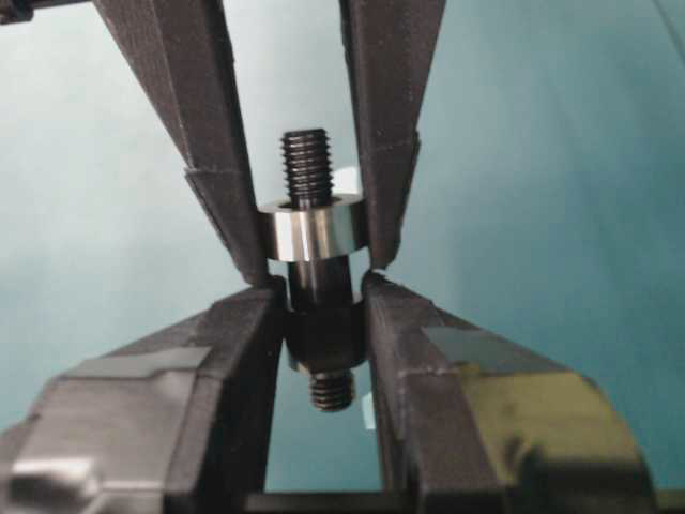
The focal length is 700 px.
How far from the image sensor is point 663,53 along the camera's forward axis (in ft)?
1.024

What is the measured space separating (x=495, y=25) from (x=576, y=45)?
0.130 ft

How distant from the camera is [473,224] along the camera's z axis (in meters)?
0.277

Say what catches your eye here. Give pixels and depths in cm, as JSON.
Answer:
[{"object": "shaft", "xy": [318, 313], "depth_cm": 15.4}, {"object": "washer", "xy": [311, 231], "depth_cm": 14.8}]

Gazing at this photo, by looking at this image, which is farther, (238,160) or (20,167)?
(20,167)

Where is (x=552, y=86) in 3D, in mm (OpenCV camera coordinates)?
(96, -80, 309)

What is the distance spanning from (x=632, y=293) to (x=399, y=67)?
17.0cm

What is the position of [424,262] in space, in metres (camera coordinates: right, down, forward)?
(0.034, -0.002, 0.271)

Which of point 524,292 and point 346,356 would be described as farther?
point 524,292

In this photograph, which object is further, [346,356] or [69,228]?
[69,228]

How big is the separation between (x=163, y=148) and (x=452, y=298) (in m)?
0.150

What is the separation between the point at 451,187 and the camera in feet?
0.943

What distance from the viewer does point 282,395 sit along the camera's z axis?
252 millimetres

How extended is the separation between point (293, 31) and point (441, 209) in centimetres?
13.6

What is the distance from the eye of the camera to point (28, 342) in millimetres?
277

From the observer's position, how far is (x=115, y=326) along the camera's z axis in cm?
27.4

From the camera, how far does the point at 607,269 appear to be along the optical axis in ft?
0.850

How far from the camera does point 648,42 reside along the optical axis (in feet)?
1.038
